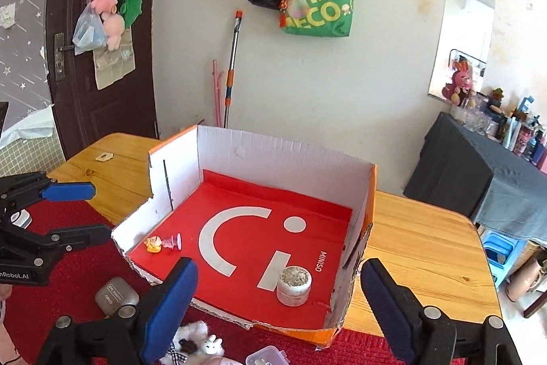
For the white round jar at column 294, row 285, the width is 3.4 cm.
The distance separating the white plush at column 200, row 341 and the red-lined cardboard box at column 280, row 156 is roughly 26.2 cm.
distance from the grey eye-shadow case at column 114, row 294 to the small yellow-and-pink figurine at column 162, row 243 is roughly 9.4 cm
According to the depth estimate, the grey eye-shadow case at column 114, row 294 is 21.5 cm from the camera.
